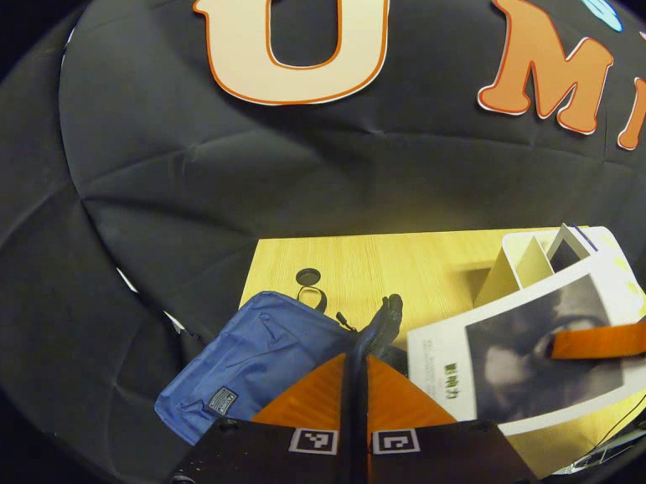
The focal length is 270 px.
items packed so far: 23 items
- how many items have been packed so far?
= 23 items have been packed so far.
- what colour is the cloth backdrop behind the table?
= black
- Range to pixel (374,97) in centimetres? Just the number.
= 37.5
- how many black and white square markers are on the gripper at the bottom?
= two
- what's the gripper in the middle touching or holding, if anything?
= a black strap or handle
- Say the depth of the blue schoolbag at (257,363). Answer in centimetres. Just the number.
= 33.5
